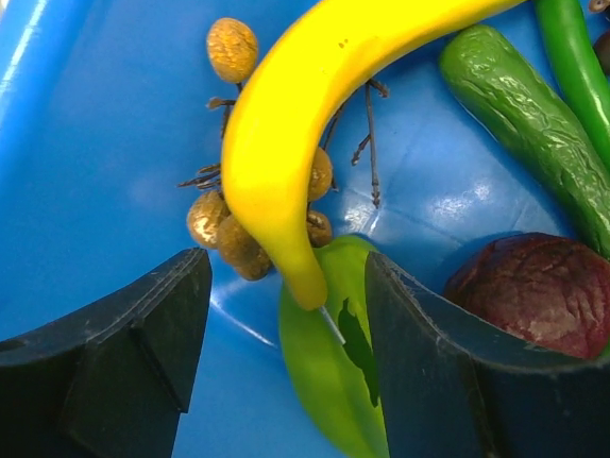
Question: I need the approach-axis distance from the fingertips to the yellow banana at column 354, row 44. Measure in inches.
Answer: 2.1 inches

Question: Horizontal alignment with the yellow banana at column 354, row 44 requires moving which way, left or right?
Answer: right

